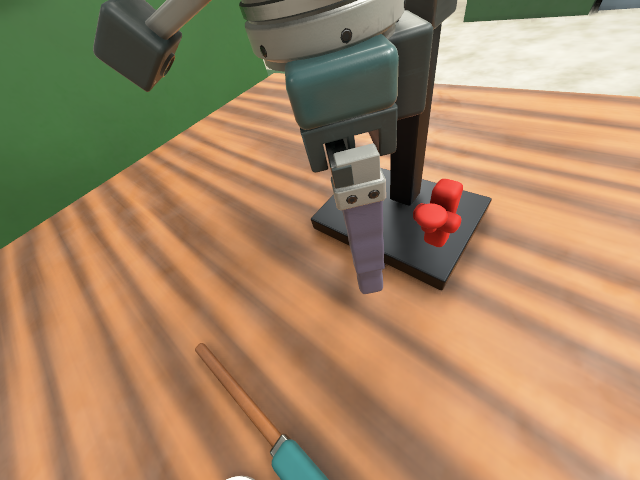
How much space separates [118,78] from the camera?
44.48 inches

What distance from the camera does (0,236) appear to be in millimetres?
1045

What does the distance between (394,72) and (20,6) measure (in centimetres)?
153.3

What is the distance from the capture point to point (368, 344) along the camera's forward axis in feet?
0.666

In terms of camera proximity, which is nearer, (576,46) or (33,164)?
(33,164)

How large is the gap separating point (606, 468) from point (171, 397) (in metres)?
0.294

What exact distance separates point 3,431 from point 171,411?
0.168 meters

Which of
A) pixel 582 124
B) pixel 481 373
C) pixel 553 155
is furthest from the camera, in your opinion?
pixel 582 124

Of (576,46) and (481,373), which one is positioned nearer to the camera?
(481,373)

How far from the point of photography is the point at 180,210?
374 millimetres

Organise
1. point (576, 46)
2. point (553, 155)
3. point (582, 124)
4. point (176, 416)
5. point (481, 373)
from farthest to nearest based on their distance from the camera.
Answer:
point (576, 46)
point (582, 124)
point (553, 155)
point (176, 416)
point (481, 373)

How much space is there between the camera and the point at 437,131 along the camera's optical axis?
0.357 m

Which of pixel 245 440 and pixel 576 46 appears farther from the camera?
pixel 576 46

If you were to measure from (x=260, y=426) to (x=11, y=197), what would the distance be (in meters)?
1.526

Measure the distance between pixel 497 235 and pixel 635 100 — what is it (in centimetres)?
28.9

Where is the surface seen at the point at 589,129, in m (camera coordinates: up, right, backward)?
(0.132, 0.321, -0.296)

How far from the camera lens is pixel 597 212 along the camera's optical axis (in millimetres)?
230

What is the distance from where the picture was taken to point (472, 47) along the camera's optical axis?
231.9 centimetres

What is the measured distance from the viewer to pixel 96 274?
0.327 metres

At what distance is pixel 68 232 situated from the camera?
404mm

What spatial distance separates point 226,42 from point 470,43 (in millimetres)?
2328

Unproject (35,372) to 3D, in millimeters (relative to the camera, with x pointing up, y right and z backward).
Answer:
(-136, -291, -255)

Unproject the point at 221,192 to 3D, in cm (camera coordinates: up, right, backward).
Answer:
(7.3, -15.0, -38.0)
